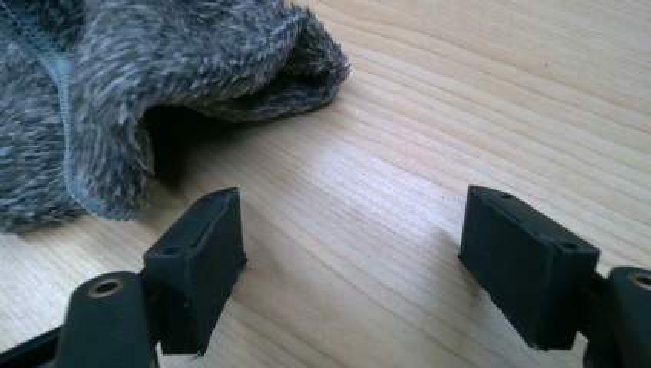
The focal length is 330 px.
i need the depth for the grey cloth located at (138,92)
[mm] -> about 76 mm
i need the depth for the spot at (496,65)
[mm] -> about 152 mm
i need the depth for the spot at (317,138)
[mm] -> about 133 mm
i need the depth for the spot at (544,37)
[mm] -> about 161 mm
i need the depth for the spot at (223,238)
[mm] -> about 78 mm
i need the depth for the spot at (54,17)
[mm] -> about 125 mm
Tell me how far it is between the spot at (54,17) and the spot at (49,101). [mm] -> about 32 mm
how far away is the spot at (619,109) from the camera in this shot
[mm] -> about 139 mm
